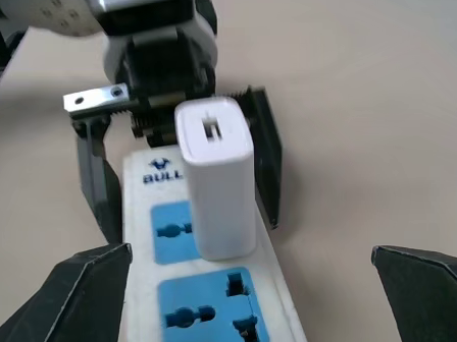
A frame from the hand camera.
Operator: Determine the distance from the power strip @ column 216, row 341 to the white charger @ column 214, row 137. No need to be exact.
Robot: 3 inches
